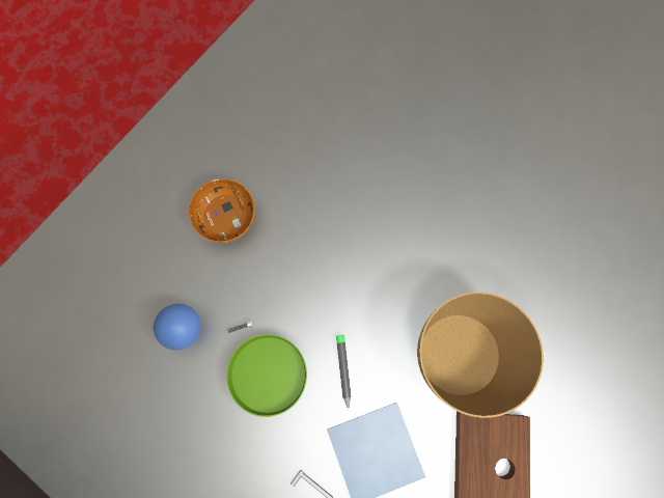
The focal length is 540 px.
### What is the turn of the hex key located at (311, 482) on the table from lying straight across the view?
37°

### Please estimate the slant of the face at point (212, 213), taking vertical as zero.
90°

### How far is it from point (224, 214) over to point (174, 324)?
0.162 m

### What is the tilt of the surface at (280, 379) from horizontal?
0°

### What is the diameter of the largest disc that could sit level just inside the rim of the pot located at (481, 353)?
0.128 m

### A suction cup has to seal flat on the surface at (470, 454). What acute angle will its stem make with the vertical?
0°

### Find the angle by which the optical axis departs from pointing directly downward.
12°

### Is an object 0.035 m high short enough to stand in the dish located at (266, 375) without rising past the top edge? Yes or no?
no

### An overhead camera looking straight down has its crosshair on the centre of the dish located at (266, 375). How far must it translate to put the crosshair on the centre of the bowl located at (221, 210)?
0.215 m

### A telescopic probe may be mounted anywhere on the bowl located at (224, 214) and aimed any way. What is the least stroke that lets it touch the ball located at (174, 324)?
0.085 m

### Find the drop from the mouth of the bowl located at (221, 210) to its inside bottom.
0.023 m

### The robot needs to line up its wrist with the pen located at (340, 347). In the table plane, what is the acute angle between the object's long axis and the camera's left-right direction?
84°

